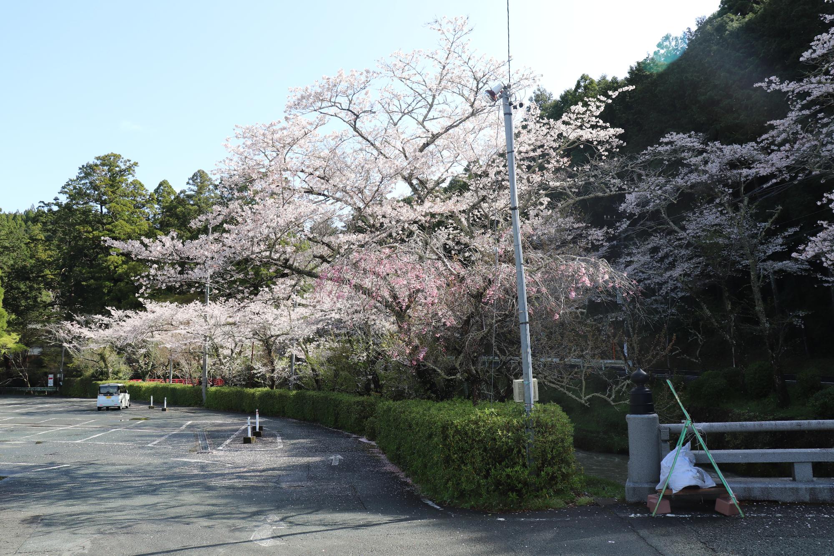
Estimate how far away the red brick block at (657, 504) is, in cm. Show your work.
Edges: (646, 503), (670, 503)
Physical size ≈ 31.1 cm
Apparent size = 670 − 646 = 24 px
Focal length ≈ 590 px
Depth = focal length × physical size / apparent size = 590 × 31.1 / 24 = 764.5 cm
